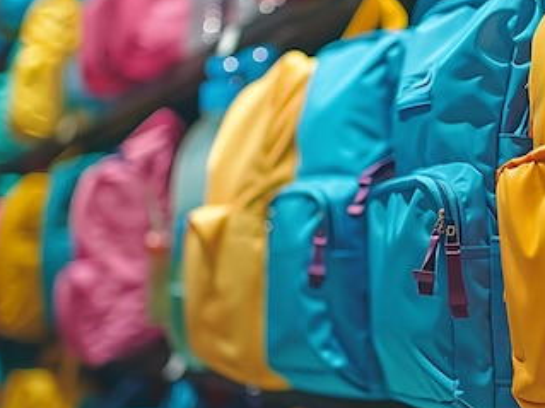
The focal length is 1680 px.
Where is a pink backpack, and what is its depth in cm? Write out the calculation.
Location: (118, 246)
Edge pixels: (87, 362), (159, 110)
Size in the image = √((159 − 87)² + (362 − 110)²) = 262 px
Physical size ≈ 38.5 cm
Distance from the camera = focal length × physical size / size in the image = 1680 × 38.5 / 262 = 246.9 cm
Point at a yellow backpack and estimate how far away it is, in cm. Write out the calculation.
Location: (241, 222)
Edge pixels: (217, 369), (289, 52)
Size in the image = √((289 − 217)² + (369 − 52)²) = 325 px
Physical size ≈ 37.8 cm
Distance from the camera = focal length × physical size / size in the image = 1680 × 37.8 / 325 = 195.4 cm
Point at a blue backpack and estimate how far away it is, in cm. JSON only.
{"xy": [458, 185], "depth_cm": 149.8}
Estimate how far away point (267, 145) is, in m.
1.942
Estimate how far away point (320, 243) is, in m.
1.710
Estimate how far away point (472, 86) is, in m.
1.524
